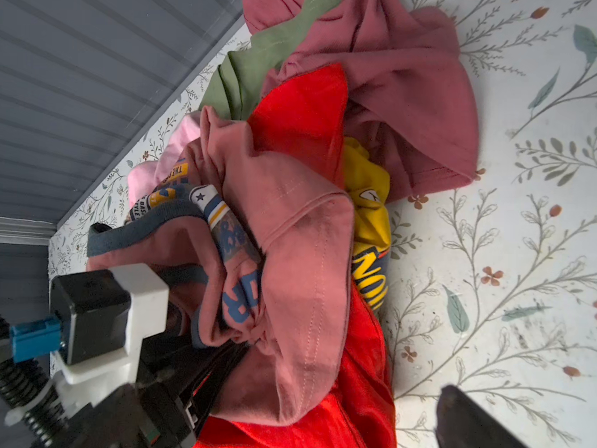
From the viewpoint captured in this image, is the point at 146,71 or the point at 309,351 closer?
the point at 309,351

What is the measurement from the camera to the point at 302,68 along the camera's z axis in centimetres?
24.8

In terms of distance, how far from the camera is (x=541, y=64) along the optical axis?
0.745 feet

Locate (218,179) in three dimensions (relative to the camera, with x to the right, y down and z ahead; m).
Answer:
(-0.066, -0.034, 0.248)

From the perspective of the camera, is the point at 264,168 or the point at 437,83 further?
the point at 437,83

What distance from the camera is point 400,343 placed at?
10.25 inches

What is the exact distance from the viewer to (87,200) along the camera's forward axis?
0.672 m

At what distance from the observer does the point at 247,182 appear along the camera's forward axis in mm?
218

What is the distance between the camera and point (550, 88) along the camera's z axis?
223 mm

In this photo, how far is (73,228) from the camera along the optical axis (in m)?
0.703

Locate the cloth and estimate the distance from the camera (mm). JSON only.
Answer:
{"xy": [293, 228], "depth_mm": 197}

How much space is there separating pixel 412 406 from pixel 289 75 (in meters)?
0.293

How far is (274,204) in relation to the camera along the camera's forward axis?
202 millimetres

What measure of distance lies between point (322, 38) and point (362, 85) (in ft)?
0.248

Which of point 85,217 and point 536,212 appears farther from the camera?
point 85,217

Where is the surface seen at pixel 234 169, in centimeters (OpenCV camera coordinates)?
(-4.9, -3.9, 23.1)

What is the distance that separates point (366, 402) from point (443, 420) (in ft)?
0.423

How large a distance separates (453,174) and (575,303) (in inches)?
4.44
